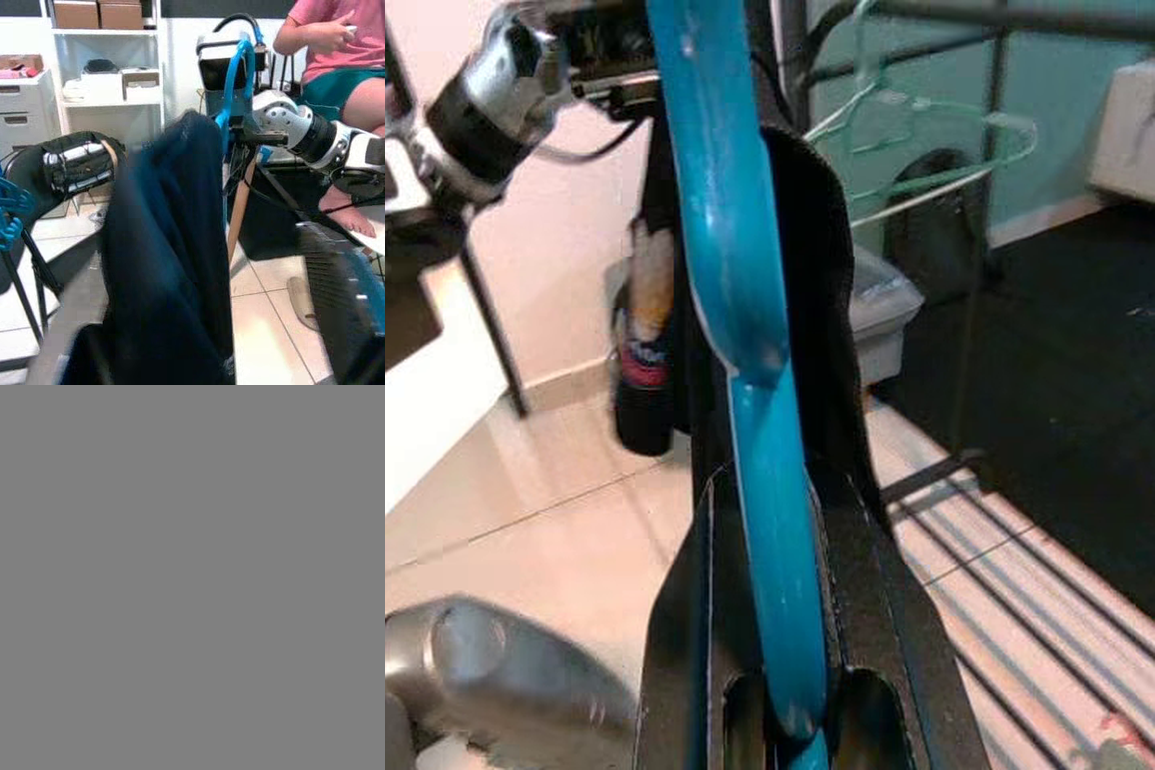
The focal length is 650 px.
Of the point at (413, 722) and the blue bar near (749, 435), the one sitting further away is the point at (413, 722).
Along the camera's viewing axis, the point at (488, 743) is 40.9 centimeters out.
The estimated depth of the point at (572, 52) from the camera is 30.3 centimeters.
